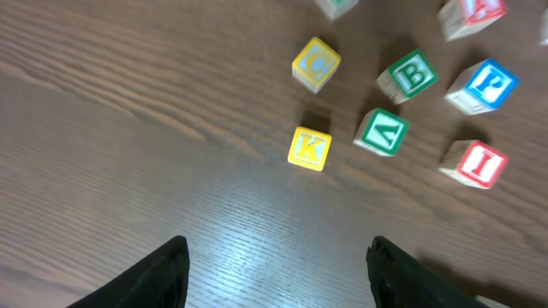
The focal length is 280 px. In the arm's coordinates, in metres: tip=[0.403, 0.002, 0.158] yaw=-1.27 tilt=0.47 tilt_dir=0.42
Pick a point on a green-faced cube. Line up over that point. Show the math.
Green-faced cube: at (383, 127)
Spot straight below the gripper: (285, 192)
Gap right in the image: about 0.079 m
Gap up in the image: about 0.058 m
Image right, in the arm's axes = (cos(yaw), sin(yaw)) = (cos(-1.27), sin(-1.27)) = (0.296, -0.955)
Image up, in the arm's axes = (-sin(yaw), cos(yaw)) = (0.955, 0.296)
Move = gap right * image right + gap up * image up = 0.079 * (0.296, -0.955) + 0.058 * (0.955, 0.296) = (0.079, -0.058) m
New position = tip + move = (0.403, 0.002) + (0.079, -0.058) = (0.482, -0.056) m
Length of the move = sqrt(0.079^2 + (-0.058)^2) = 0.098 m
Lined up before the move (within 0.02 m)? 0.098 >= 0.02, so no
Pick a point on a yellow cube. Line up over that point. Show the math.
Yellow cube: at (317, 61)
Spot straight below the gripper: (285, 192)
Gap right in the image: about 0.025 m
Gap up in the image: about 0.113 m
Image right, in the arm's axes = (cos(yaw), sin(yaw)) = (cos(-1.27), sin(-1.27)) = (0.296, -0.955)
Image up, in the arm's axes = (-sin(yaw), cos(yaw)) = (0.955, 0.296)
Move = gap right * image right + gap up * image up = 0.025 * (0.296, -0.955) + 0.113 * (0.955, 0.296) = (0.115, 0.010) m
New position = tip + move = (0.403, 0.002) + (0.115, 0.010) = (0.518, 0.012) m
Length of the move = sqrt(0.115^2 + 0.010^2) = 0.115 m
Lined up before the move (within 0.02 m)? 0.115 >= 0.02, so no
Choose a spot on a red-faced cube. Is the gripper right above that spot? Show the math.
Red-faced cube: at (474, 162)
Spot straight below the gripper: (285, 192)
Gap right in the image: about 0.151 m
Gap up in the image: about 0.030 m
Image right, in the arm's axes = (cos(yaw), sin(yaw)) = (cos(-1.27), sin(-1.27)) = (0.296, -0.955)
Image up, in the arm's axes = (-sin(yaw), cos(yaw)) = (0.955, 0.296)
Move = gap right * image right + gap up * image up = 0.151 * (0.296, -0.955) + 0.030 * (0.955, 0.296) = (0.073, -0.135) m
New position = tip + move = (0.403, 0.002) + (0.073, -0.135) = (0.476, -0.133) m
Length of the move = sqrt(0.073^2 + (-0.135)^2) = 0.153 m
Lined up (within 0.02 m)? 0.153 >= 0.02, so no
